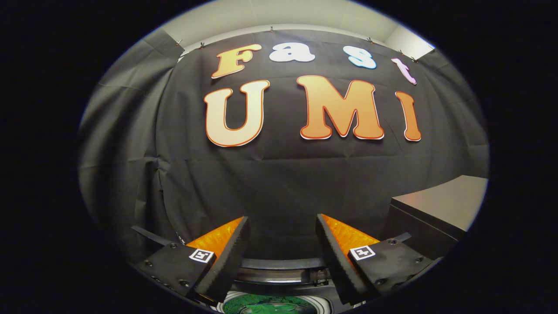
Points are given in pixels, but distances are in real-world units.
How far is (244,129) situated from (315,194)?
0.294 meters

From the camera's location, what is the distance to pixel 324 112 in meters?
0.381

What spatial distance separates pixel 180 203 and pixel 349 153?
0.632 meters

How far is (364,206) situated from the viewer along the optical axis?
363 millimetres

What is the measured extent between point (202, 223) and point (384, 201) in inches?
25.75

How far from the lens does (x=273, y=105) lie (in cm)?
38.5

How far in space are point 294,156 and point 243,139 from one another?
0.521ft

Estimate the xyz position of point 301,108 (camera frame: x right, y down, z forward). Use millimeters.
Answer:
(52, -169, 381)

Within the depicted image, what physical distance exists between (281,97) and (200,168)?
1.196 ft

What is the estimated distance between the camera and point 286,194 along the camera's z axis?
1.252ft

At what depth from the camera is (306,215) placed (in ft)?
1.232

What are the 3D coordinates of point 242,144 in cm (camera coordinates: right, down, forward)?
(-11.7, -4.9, 39.2)

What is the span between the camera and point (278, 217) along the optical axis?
15.03 inches

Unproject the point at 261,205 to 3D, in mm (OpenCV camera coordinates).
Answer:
(-63, 154, 387)

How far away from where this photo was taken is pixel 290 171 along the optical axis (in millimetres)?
382

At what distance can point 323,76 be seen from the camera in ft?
1.252

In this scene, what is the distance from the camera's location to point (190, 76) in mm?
420

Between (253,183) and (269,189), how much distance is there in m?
0.050
